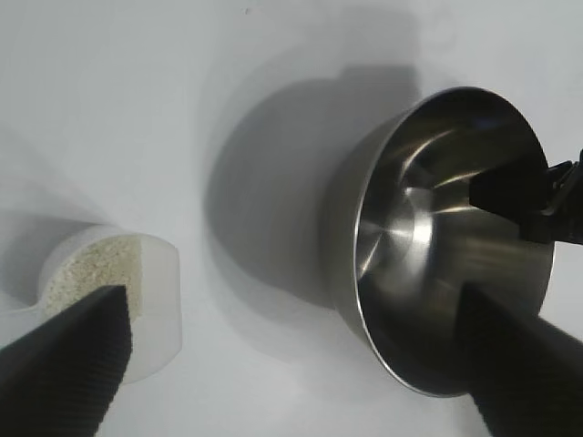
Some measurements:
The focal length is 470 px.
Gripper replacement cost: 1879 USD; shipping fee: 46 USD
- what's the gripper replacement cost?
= 1879 USD
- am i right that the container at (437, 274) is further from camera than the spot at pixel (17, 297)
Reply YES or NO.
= YES
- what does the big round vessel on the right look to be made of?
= shiny metal, probably steel
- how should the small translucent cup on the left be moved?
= keep it upright to avoid spilling
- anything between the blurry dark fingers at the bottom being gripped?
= No, the fingers look open and nothing appears to be gripped.
